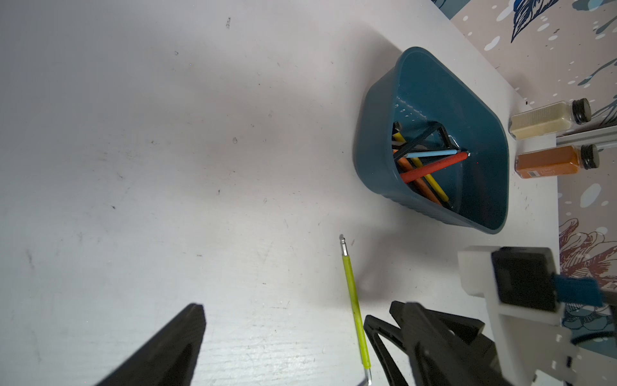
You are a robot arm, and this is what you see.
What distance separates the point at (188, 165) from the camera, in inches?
7.3 in
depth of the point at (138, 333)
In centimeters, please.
16.1 cm
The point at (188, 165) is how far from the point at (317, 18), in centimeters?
22.2 cm
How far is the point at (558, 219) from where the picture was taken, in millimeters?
625 mm
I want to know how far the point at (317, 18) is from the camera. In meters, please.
0.262 m
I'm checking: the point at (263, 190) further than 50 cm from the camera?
no
